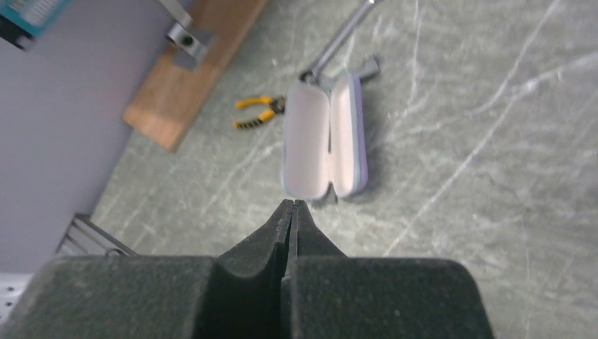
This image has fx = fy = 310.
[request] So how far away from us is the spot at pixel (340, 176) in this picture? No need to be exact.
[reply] The depth is 45 cm.
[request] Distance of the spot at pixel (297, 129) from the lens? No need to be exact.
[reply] That's 46 cm.
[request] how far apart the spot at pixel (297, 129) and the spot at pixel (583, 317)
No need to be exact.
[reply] Estimated: 38 cm.
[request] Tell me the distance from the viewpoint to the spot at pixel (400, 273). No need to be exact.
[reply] About 3 cm.
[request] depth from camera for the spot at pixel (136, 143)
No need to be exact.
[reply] It's roughly 70 cm from the lens.
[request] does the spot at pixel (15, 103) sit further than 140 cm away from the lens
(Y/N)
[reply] N
